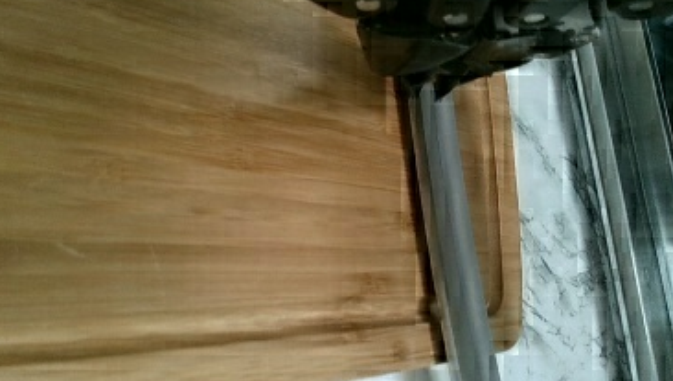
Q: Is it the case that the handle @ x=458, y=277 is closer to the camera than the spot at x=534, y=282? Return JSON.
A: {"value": true}
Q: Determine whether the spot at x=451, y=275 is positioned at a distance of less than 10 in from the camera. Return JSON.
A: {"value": true}
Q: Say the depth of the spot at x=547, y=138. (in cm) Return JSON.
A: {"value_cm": 33.5}
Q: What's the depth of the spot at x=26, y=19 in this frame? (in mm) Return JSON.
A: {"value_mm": 130}
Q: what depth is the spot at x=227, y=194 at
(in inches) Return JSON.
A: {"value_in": 6.2}
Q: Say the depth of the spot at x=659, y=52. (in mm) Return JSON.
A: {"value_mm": 387}
